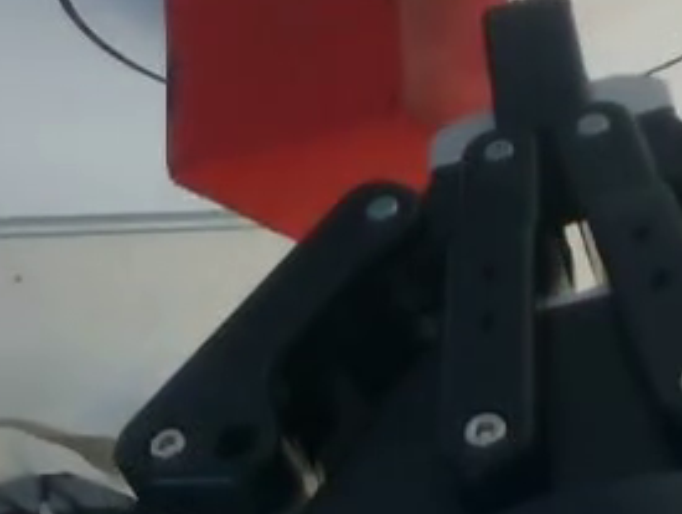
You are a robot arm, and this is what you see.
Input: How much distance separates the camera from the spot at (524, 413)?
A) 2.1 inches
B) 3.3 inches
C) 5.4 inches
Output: C
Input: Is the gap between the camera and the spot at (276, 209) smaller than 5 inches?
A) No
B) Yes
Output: A
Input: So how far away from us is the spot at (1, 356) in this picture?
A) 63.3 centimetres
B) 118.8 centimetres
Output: A
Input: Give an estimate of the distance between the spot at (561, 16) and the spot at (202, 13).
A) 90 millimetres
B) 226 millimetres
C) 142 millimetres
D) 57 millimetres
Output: A
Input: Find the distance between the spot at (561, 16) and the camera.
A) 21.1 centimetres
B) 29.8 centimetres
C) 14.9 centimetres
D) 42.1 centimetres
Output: A
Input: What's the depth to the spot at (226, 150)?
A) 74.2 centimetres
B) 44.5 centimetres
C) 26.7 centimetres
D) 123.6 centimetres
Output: C
